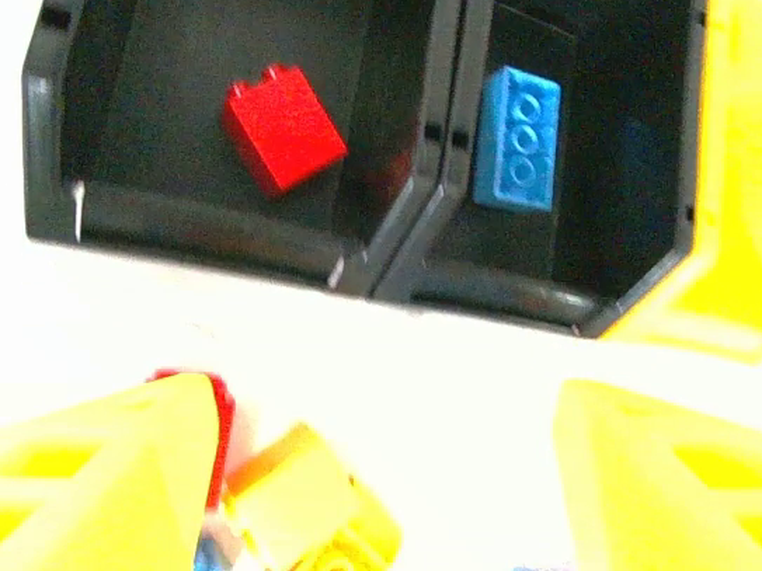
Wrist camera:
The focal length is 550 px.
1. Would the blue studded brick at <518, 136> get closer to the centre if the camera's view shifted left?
no
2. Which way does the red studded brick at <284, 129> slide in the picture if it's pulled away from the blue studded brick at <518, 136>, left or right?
left
